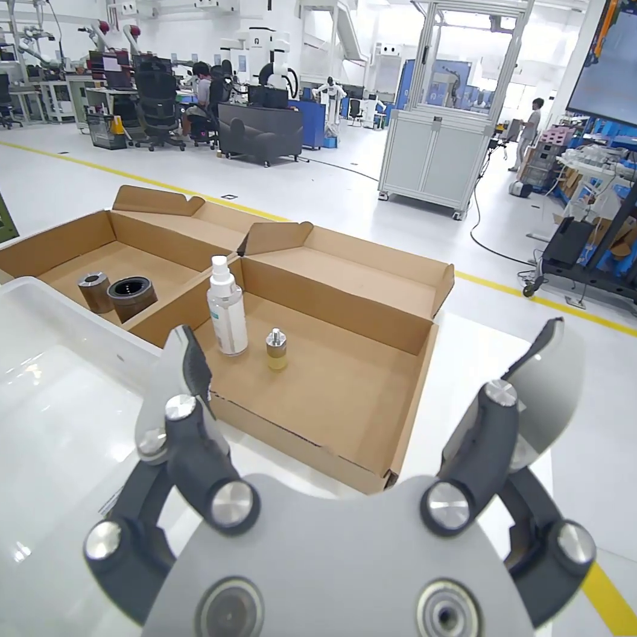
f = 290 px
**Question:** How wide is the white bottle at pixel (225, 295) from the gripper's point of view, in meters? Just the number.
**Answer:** 0.038

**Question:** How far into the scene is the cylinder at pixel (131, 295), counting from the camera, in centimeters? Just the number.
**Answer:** 35.5

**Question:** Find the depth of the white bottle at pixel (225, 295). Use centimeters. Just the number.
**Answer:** 32.9

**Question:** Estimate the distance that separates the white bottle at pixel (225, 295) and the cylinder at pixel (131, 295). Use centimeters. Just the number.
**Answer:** 13.5

